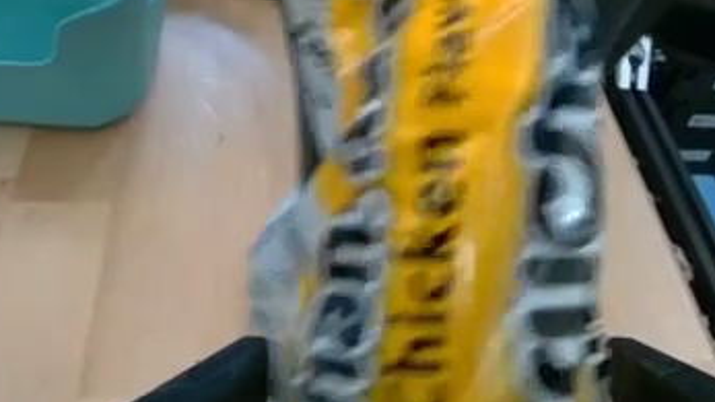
lens-to-point at x=565, y=188 distance: 79 mm
d(the point at x=184, y=170, the point at x=268, y=87): 79 mm
depth of the point at x=532, y=31: 80 mm
the point at x=184, y=170 z distance from camera: 341 mm
camera range to the point at x=683, y=295: 328 mm
the point at x=458, y=153 depth value: 78 mm
